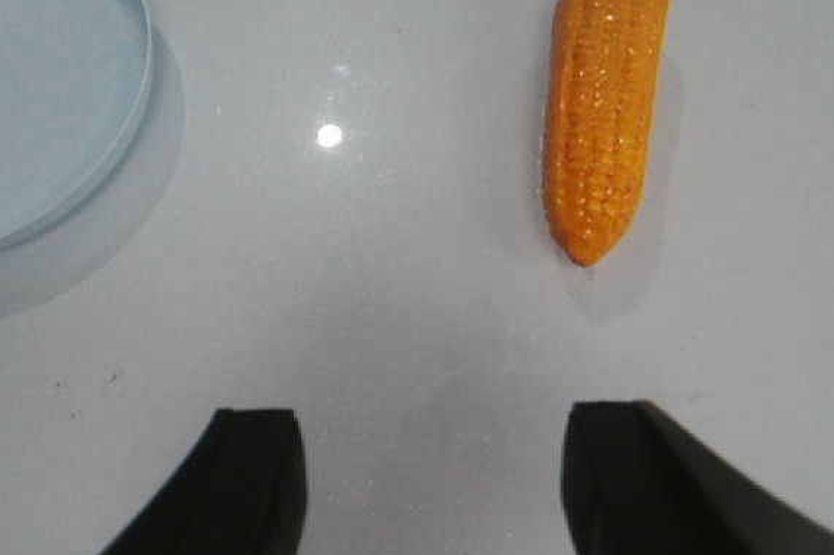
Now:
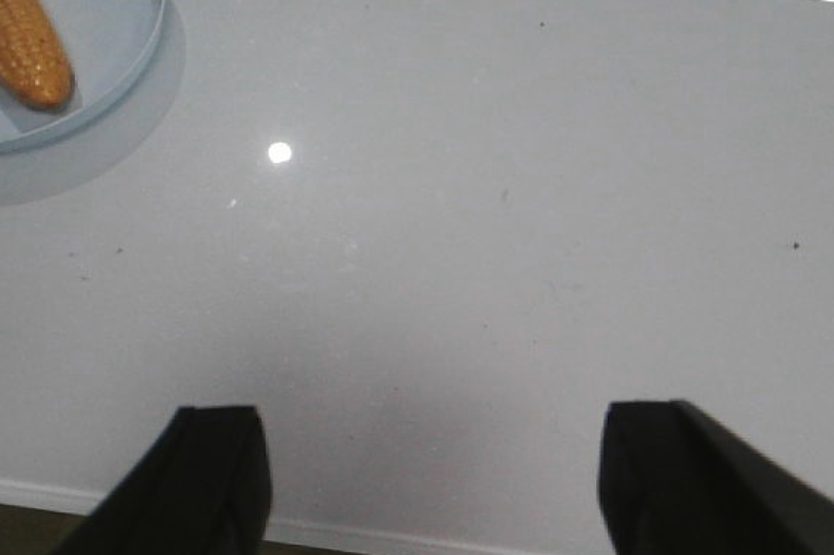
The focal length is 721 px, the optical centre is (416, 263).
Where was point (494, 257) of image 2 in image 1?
[581, 358]
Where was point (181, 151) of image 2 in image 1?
[183, 240]
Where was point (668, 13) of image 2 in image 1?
[788, 5]
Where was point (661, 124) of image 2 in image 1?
[791, 157]
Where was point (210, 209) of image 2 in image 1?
[221, 313]
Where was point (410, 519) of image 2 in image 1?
out of view
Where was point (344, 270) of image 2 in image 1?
[389, 386]
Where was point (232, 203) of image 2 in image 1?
[247, 303]
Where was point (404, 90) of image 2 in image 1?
[451, 137]
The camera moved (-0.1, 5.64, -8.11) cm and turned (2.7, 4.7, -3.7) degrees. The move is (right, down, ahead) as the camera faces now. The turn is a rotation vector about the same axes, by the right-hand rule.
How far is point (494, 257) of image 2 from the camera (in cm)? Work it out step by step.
Same point in image 1: (581, 358)
Lens distortion: small
With the camera's turn undone = (581, 358) rotated by (-2.7, -4.7, 3.7) degrees = (513, 400)
Shift in y = 400 − 257 = 143 px
Pixels from centre = 400 − 263 = 137 px
Depth = (focal length × move down − pixels from centre × move ahead) ÷ shift = (721 × 5.64 − 137 × (-8.11)) ÷ 143 = (4066.44 − (-1111.07)) ÷ 143 = 5177.51 ÷ 143 = 36.2 cm
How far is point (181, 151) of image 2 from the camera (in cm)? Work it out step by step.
Same point in image 1: (183, 240)
Lens distortion: small
With the camera's turn undone = (183, 240) rotated by (-2.7, -4.7, 3.7) degrees = (117, 256)
Shift in y = 256 − 151 = 105 px
Pixels from centre = 256 − 263 = -7 px
Depth = (focal length × move down − pixels from centre × move ahead) ÷ shift = (721 × 5.64 − (-7) × (-8.11)) ÷ 105 = (4066.44 − 56.77) ÷ 105 = 4009.67 ÷ 105 = 38.2 cm
